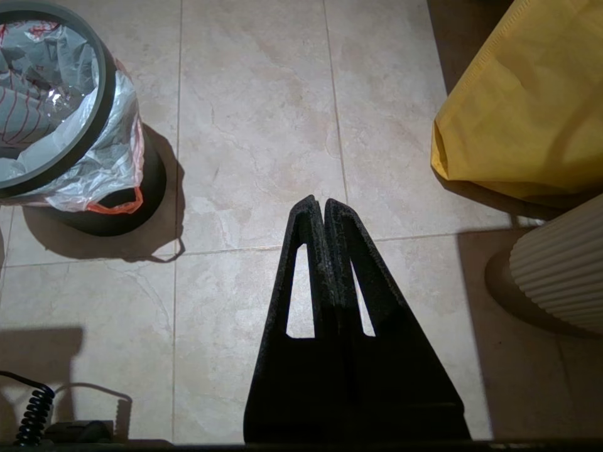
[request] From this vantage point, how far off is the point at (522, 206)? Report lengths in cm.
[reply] 71.1
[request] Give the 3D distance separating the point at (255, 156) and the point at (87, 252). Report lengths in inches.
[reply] 13.5
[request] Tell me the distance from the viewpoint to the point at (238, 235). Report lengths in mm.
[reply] 710
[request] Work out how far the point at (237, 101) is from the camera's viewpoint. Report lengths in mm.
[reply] 773
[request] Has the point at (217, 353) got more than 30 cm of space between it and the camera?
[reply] yes
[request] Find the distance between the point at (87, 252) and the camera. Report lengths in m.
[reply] 0.707
